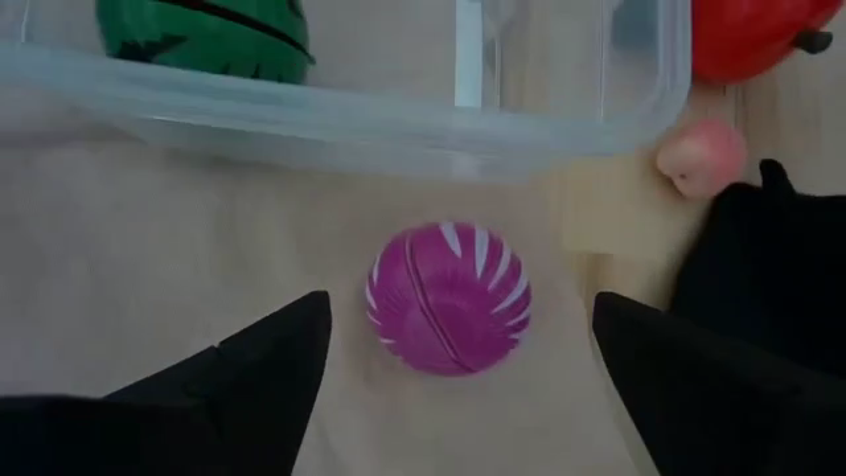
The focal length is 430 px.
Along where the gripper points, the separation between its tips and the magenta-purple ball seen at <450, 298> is 2.4 cm.
